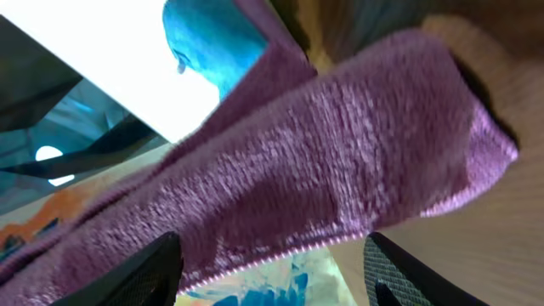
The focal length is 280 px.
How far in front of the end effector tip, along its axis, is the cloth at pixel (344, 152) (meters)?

0.033

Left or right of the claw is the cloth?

right

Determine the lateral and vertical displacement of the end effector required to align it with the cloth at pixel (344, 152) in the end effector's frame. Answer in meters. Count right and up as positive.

(0.031, 0.023)

